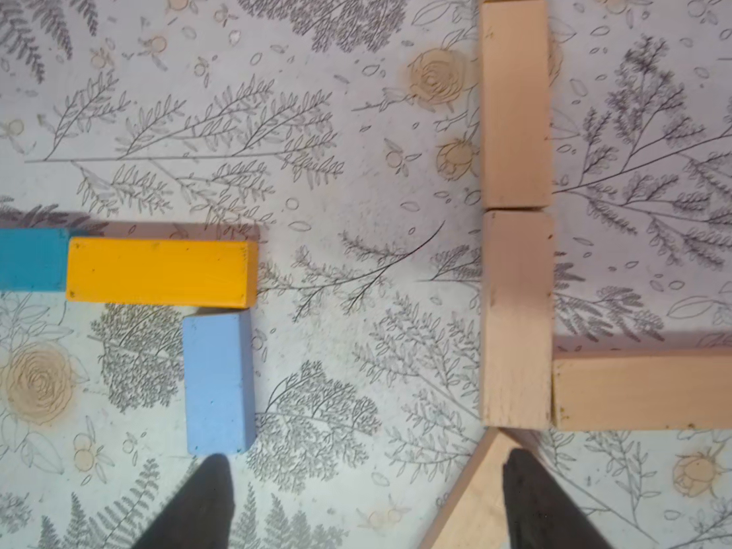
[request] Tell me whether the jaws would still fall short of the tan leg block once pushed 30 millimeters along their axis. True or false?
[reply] true
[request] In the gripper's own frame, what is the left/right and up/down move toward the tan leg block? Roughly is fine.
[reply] 42 millimeters right, then 109 millimeters down
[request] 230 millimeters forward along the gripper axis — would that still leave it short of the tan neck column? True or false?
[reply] false
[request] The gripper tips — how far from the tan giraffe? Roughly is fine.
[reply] 160 millimeters
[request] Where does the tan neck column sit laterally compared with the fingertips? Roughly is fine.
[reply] 65 millimeters right
